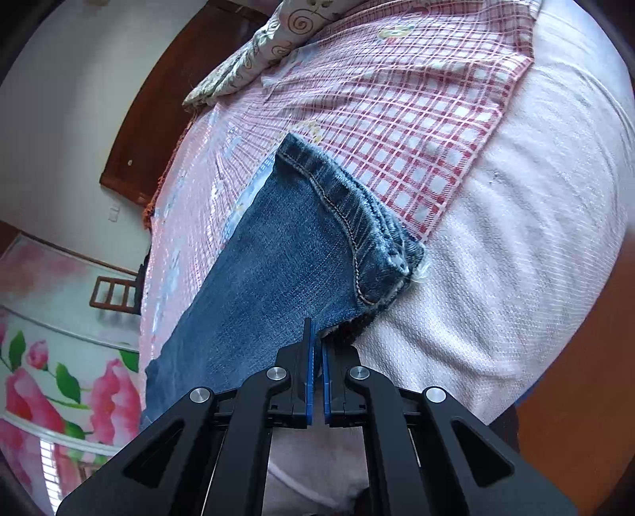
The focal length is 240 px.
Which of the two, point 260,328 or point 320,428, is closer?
point 320,428

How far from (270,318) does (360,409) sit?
0.329 ft

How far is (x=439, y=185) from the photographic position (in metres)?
0.099

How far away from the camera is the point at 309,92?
0.222m

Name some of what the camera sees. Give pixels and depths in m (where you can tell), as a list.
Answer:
- jeans (277, 258): 0.163 m
- pink plaid sheet (417, 118): 0.114 m
- white cover (516, 237): 0.074 m
- patterned pillow (258, 52)

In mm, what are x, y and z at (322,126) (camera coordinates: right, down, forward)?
(4, -116, 181)

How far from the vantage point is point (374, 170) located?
13.0 cm

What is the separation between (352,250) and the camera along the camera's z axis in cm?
11.6

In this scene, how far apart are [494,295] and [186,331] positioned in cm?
30.1

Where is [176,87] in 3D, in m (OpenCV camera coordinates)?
(-1.066, -1.348, 1.249)

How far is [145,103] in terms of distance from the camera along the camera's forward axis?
1205mm

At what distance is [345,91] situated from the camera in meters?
0.165

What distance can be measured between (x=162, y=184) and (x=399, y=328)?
165.2cm

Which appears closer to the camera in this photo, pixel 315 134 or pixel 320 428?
pixel 320 428

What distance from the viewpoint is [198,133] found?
3.163 ft

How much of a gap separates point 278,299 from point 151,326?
61.9 cm

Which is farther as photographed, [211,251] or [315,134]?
[211,251]

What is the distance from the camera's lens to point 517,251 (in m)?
0.073
